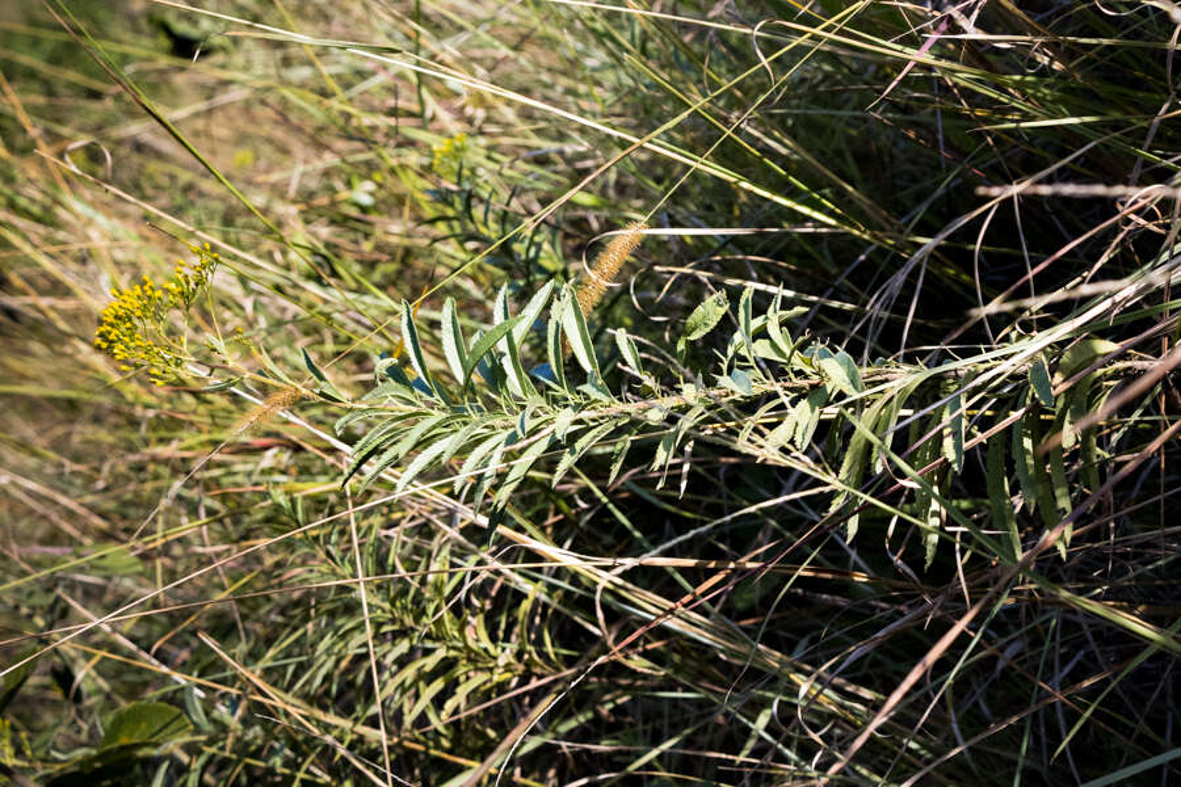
Operator: Compared to the yellow flower cluster seen at (150, 316), how much farther from the lens is the spot at (954, 295)?
Robot: 21.0 centimeters
Operator: Which is the far one, the spot at (702, 358) or the green leaf seen at (1001, 495)?
Robot: the spot at (702, 358)
Operator: Depth estimate for the serrated leaf seen at (453, 341), please.
Robot: 66.2 centimeters
Operator: The spot at (1016, 467) or the spot at (1068, 255), farther from camera?
Robot: the spot at (1068, 255)
Operator: Quick check: how far is the serrated leaf seen at (453, 341) from the yellow flower cluster seen at (150, 316)?
Robot: 17.2 centimeters
Operator: Straight-line distance, the spot at (702, 358) to the green leaf seen at (1001, 495)?
Robot: 33.0 centimeters
